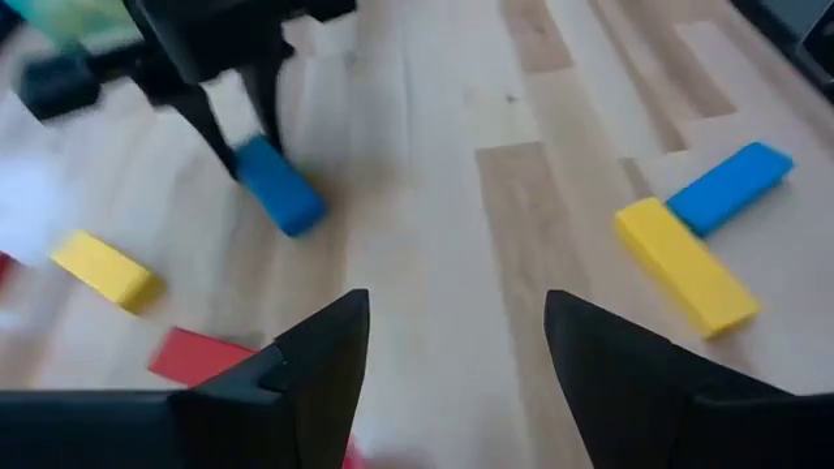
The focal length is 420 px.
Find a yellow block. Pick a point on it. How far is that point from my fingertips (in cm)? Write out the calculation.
Where the fingertips would meet: pixel (460, 312), depth ≈ 11.0 cm
Yellow block: pixel (673, 254), depth ≈ 21.0 cm
Ahead = object depth - fingertip depth = 21.0 - 11.0 = 10.0 cm
Right of the fingertips ≈ 11.6 cm
Down from the fingertips ≈ -1.1 cm
Total distance = sqrt(ahead^2 + right^2 + down^2) = sqrt(10.0^2 + 11.6^2 + (-1.1)^2) = 15.4 cm
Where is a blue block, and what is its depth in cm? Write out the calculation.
Pixel: (739, 180)
Edge pixels: (718, 166), (745, 206)
Size in the image = sqrt((745 - 718)^2 + (206 - 166)^2) = 48 px
Real size ≈ 2.7 cm
Distance = focal length * real size / size in the image = 420 * 2.7 / 48 = 23.6 cm
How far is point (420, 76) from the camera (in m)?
0.343
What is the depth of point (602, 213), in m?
0.247
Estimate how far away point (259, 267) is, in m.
0.257
